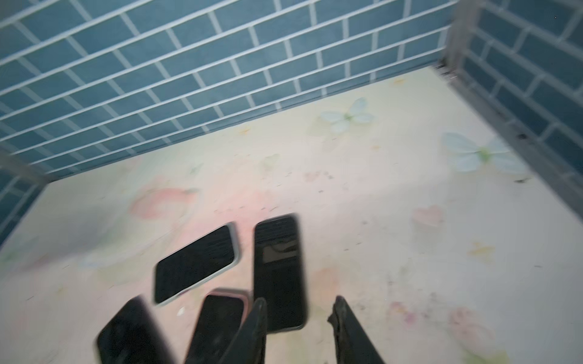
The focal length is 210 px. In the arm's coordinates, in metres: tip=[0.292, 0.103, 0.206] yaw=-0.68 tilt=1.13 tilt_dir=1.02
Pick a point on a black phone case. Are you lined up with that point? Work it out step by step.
Black phone case: at (276, 231)
Spot straight below the gripper: (340, 336)
Offset right in the image ≈ -0.080 m
Offset up in the image ≈ 0.131 m
Image right, in the arm's axes = (cos(yaw), sin(yaw)) = (cos(-0.68), sin(-0.68)) = (0.778, -0.629)
Image up, in the arm's axes = (-sin(yaw), cos(yaw)) = (0.629, 0.778)
Move = offset right · image right + offset up · image up = -0.080 · (0.778, -0.629) + 0.131 · (0.629, 0.778) = (0.020, 0.152) m
Goal = tip + move = (0.292, 0.103) + (0.020, 0.152) = (0.312, 0.255) m
Length of the move = √(0.020² + 0.152²) = 0.153 m
Lined up (within 0.02 m)? 0.153 ≥ 0.02, so no
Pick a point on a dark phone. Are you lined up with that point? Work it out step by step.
Dark phone: at (130, 343)
Spot straight below the gripper: (340, 336)
Offset right in the image ≈ -0.306 m
Offset up in the image ≈ 0.000 m
Image right, in the arm's axes = (cos(yaw), sin(yaw)) = (cos(-0.68), sin(-0.68)) = (0.778, -0.629)
Image up, in the arm's axes = (-sin(yaw), cos(yaw)) = (0.629, 0.778)
Move = offset right · image right + offset up · image up = -0.306 · (0.778, -0.629) + 0.000 · (0.629, 0.778) = (-0.238, 0.192) m
Goal = tip + move = (0.292, 0.103) + (-0.238, 0.192) = (0.054, 0.295) m
Length of the move = √((-0.238)² + 0.192²) = 0.306 m
Lined up (within 0.02 m)? 0.306 ≥ 0.02, so no
